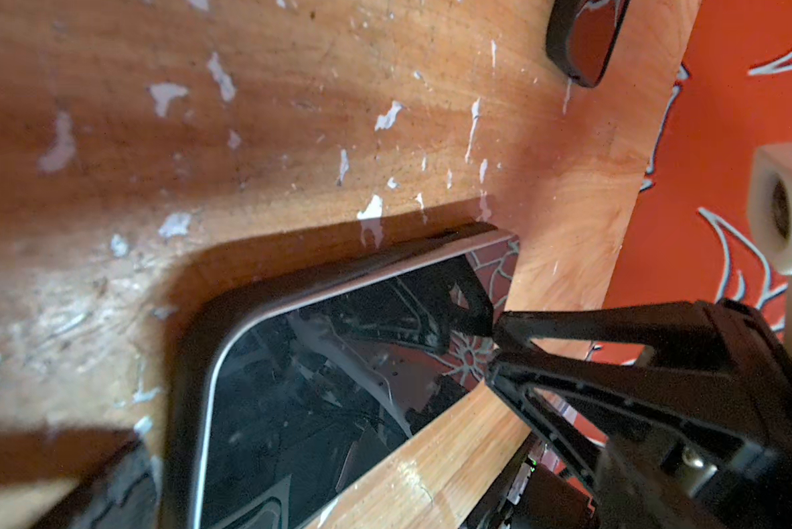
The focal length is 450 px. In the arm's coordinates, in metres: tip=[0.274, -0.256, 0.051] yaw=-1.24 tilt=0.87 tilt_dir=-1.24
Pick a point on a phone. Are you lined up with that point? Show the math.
Phone: pixel (329, 356)
Going straight down, the gripper lands at: (284, 400)
Offset right in the picture ≈ 0.016 m
Offset up in the picture ≈ 0.002 m
Picture right, in the arm's axes = (cos(yaw), sin(yaw)) = (cos(-1.24), sin(-1.24)) = (0.325, -0.946)
Picture up, in the arm's axes = (-sin(yaw), cos(yaw)) = (0.946, 0.325)
Move = offset right × picture right + offset up × picture up = 0.016 × (0.325, -0.946) + 0.002 × (0.946, 0.325) = (0.007, -0.014) m
New position = tip + move = (0.274, -0.256) + (0.007, -0.014) = (0.281, -0.270) m
Distance to move = √(0.007² + (-0.014)²) = 0.016 m
Lined up (within 0.02 m)? 0.016 < 0.02, so yes
